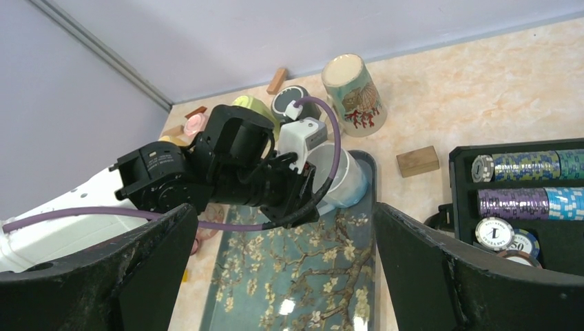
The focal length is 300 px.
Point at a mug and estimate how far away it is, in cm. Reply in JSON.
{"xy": [349, 86], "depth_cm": 48.9}
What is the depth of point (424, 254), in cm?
9.3
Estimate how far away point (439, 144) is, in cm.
50.8
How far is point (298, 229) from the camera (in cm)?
54.6
